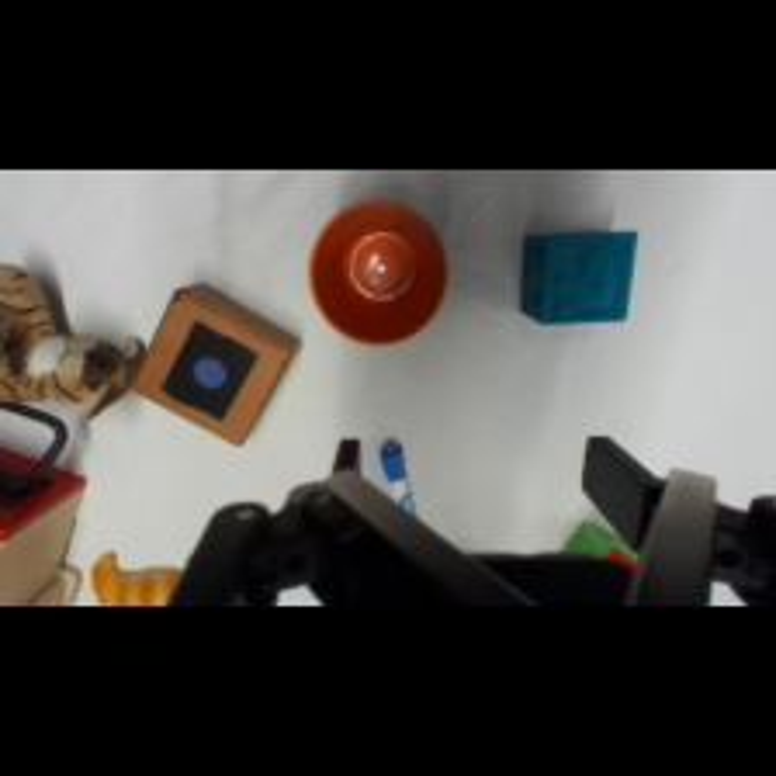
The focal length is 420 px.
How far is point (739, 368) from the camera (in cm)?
33.4
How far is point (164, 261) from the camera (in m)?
0.312
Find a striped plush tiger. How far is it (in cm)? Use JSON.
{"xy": [39, 362], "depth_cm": 27.8}
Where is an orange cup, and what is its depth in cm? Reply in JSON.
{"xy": [379, 271], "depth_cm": 31.0}
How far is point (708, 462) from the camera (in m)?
0.359
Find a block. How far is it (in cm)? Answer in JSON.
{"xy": [566, 278], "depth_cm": 26.6}
